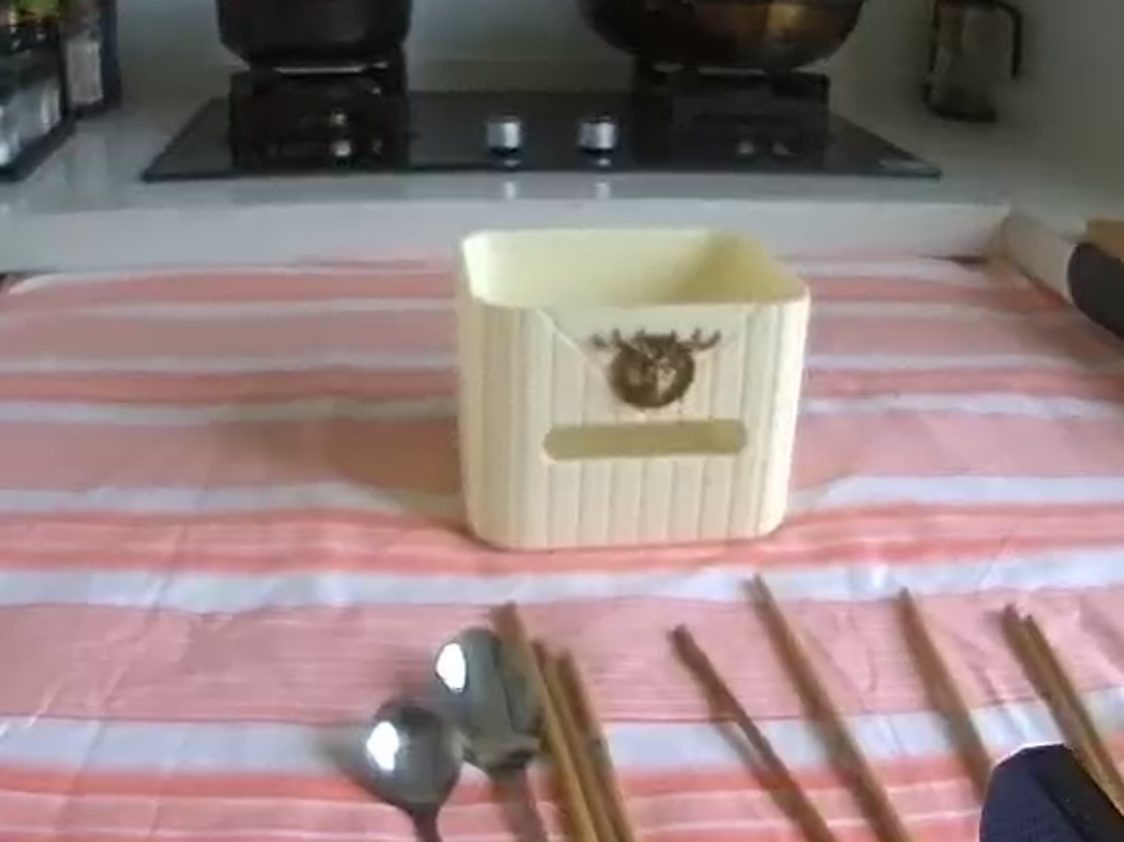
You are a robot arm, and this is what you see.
Question: Looking at the picture, what's the actual width of the cream utensil holder, in millimeters?
Answer: 160 mm.

Question: Tell me the distance between the spoon located at <502, 725> and the cream utensil holder located at <631, 368>. In millimeters, please.
Answer: 178 mm.

Question: which one closer to camera, the cream utensil holder or the spoon located at <502, 725>?
Answer: The spoon.

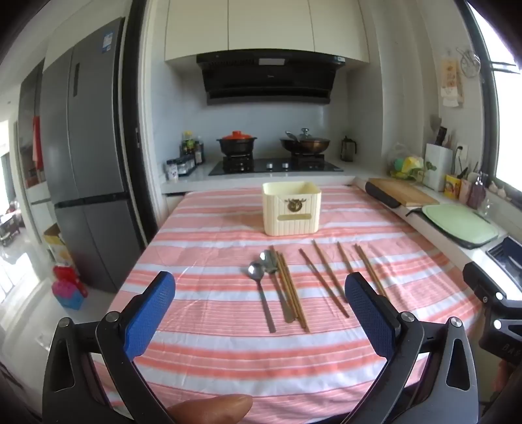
Question: Tell me the distance between the pink striped cloth located at <212, 345> and the cream utensil holder located at <290, 205>. In millimeters, please.
Answer: 390 mm.

Question: which one closer to camera, the pink striped cloth or the cream utensil holder located at <290, 205>?
Answer: The pink striped cloth.

